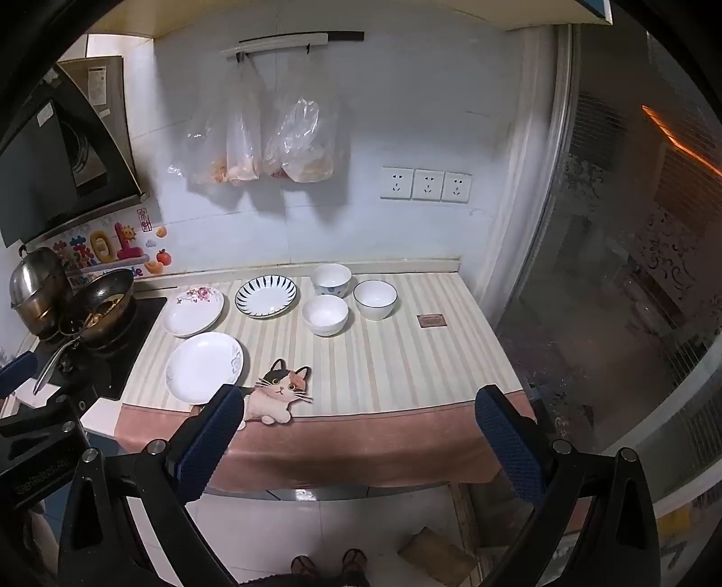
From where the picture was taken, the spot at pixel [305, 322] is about 0.719 m away.
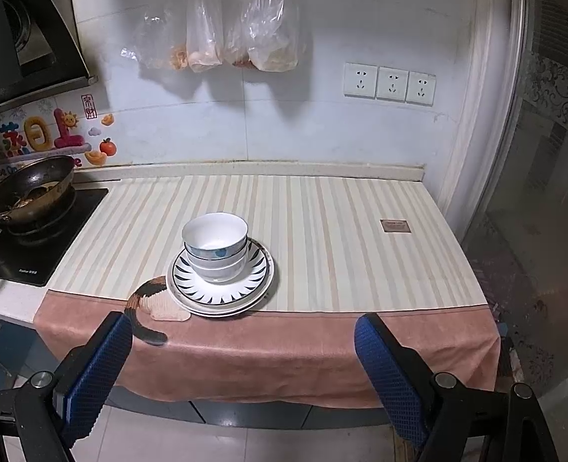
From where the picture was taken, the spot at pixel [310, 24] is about 0.649 m away.
